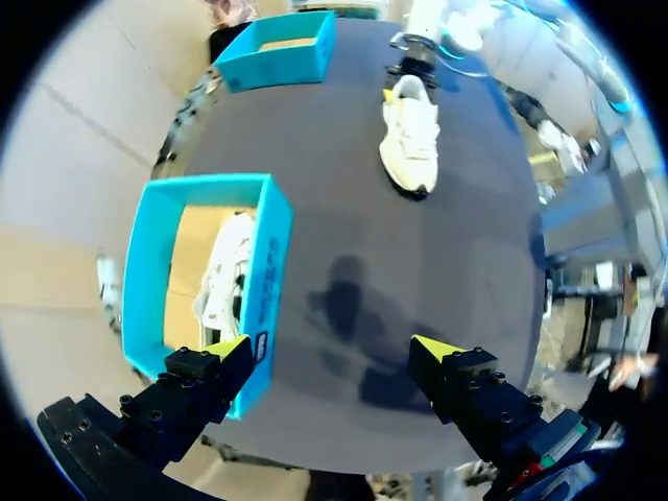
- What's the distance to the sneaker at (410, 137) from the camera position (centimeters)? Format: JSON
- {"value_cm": 34.8}
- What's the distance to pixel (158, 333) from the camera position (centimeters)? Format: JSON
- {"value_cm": 37.8}
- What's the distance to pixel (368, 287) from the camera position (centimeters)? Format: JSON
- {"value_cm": 39.8}
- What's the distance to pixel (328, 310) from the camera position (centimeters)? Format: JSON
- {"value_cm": 39.7}
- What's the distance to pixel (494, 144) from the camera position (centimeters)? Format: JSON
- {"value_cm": 42.9}
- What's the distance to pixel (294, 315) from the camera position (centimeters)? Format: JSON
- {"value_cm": 39.9}
